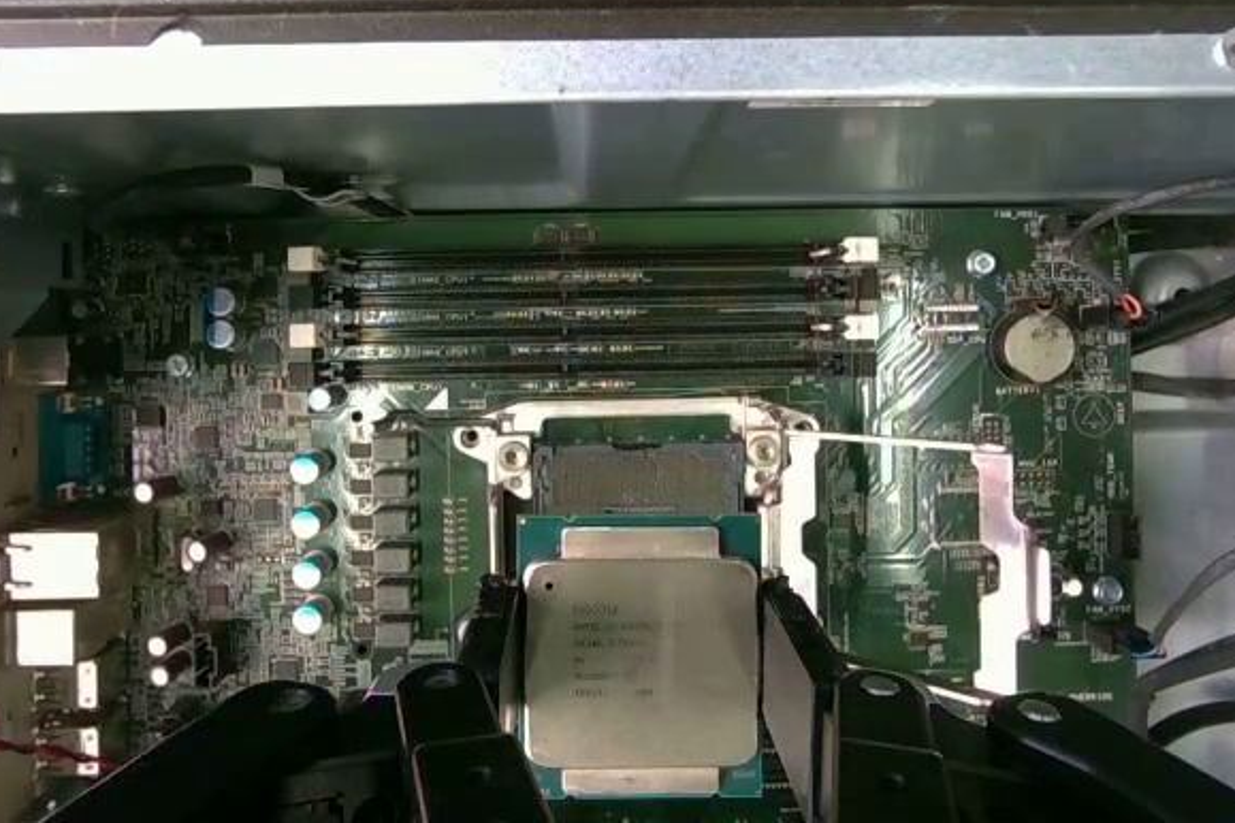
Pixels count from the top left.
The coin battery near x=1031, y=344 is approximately 1 inch in width.
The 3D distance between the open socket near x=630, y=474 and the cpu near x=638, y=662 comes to 4 inches.
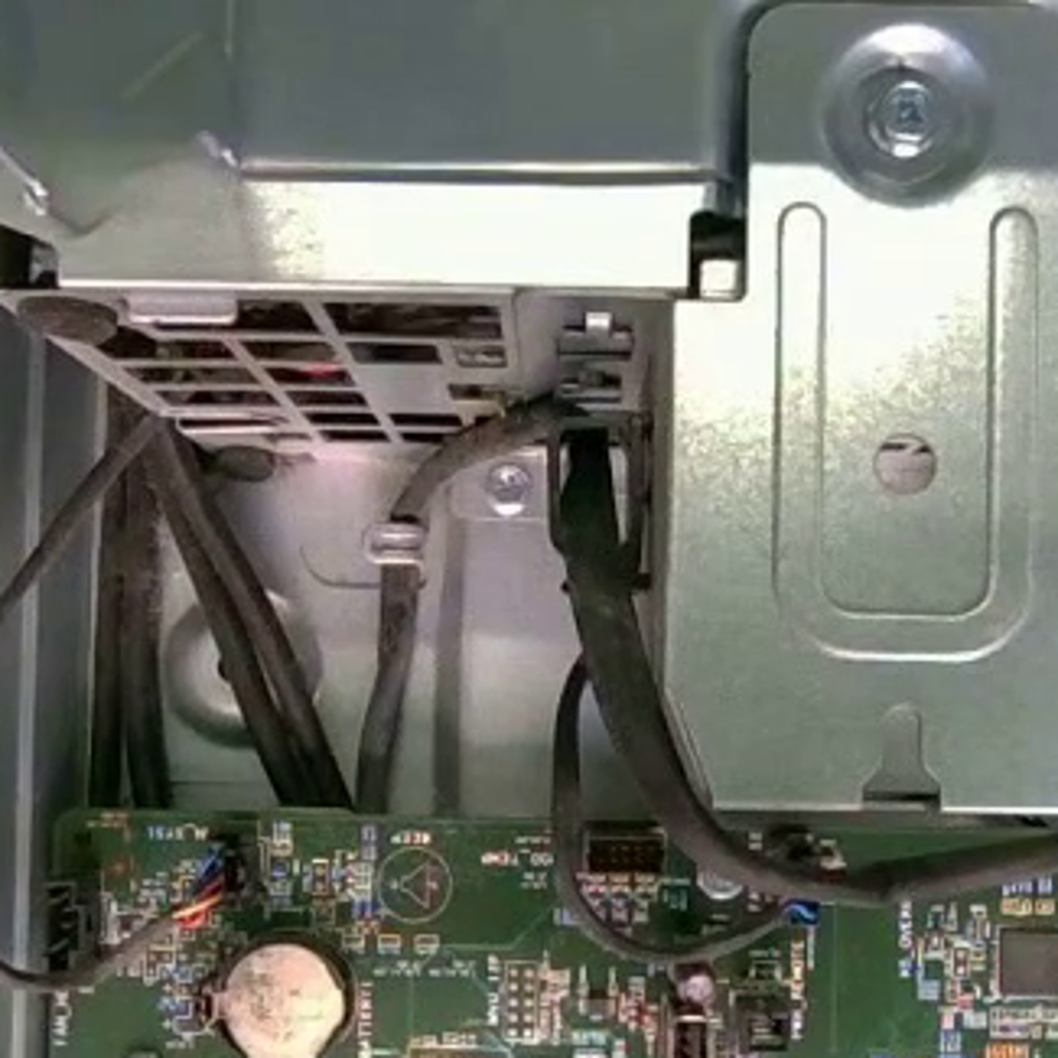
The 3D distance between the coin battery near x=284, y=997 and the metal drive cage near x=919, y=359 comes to 6 inches.
